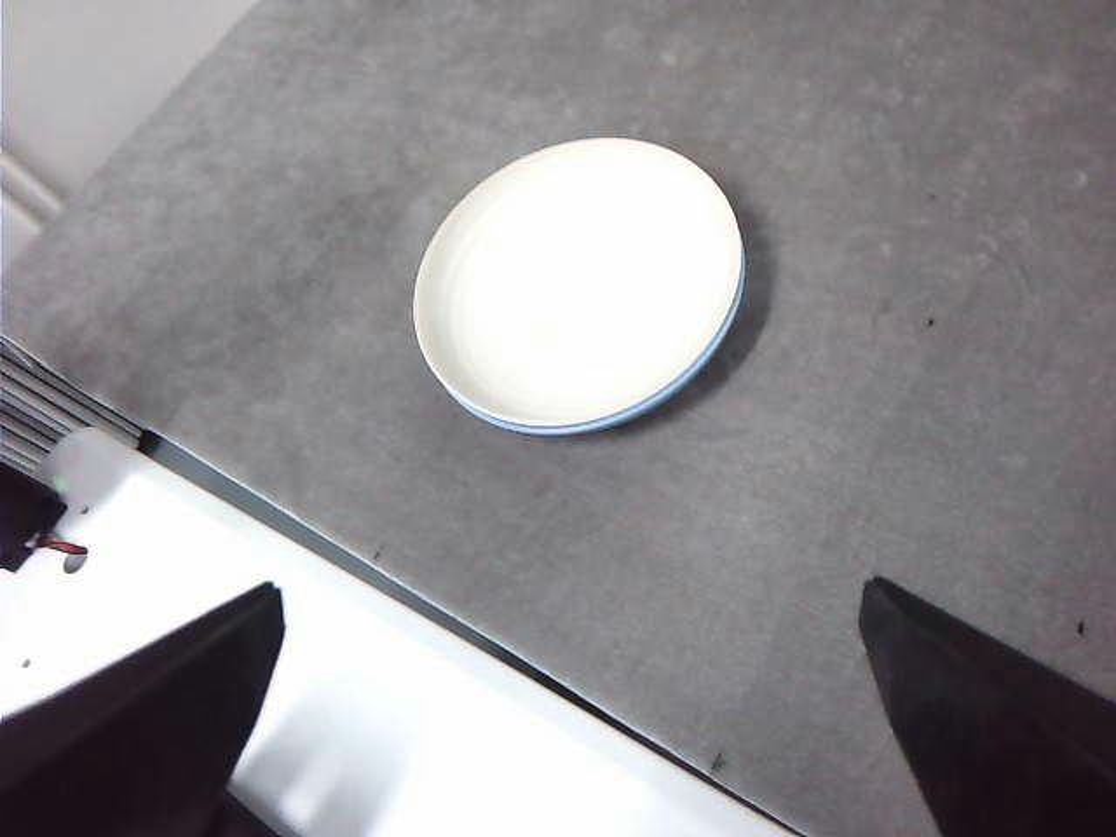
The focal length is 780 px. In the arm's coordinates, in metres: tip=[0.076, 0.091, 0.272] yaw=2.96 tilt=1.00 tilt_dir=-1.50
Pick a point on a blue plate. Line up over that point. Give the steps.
Blue plate: at (698, 358)
Spot straight below the gripper: (796, 815)
Offset right in the picture ≈ -0.014 m
Offset up in the picture ≈ 0.215 m
Picture right, in the arm's axes = (cos(yaw), sin(yaw)) = (cos(2.96), sin(2.96)) = (-0.984, 0.181)
Picture up, in the arm's axes = (-sin(yaw), cos(yaw)) = (-0.181, -0.984)
Move = offset right × picture right + offset up × picture up = -0.014 × (-0.984, 0.181) + 0.215 × (-0.181, -0.984) = (-0.025, -0.214) m
New position = tip + move = (0.076, 0.091) + (-0.025, -0.214) = (0.051, -0.123) m
Length of the move = √((-0.025)² + (-0.214)²) = 0.215 m
Lined up before the move (within 0.02 m)? 0.215 ≥ 0.02, so no
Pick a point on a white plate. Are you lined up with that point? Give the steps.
White plate: at (576, 281)
Spot straight below the gripper: (796, 815)
Offset right in the picture ≈ -0.087 m
Offset up in the picture ≈ 0.303 m
Picture right, in the arm's axes = (cos(yaw), sin(yaw)) = (cos(2.96), sin(2.96)) = (-0.984, 0.181)
Picture up, in the arm's axes = (-sin(yaw), cos(yaw)) = (-0.181, -0.984)
Move = offset right × picture right + offset up × picture up = -0.087 × (-0.984, 0.181) + 0.303 × (-0.181, -0.984) = (0.031, -0.314) m
New position = tip + move = (0.076, 0.091) + (0.031, -0.314) = (0.107, -0.223) m
Length of the move = √(0.031² + (-0.314)²) = 0.316 m
Lined up (within 0.02 m)? 0.316 ≥ 0.02, so no
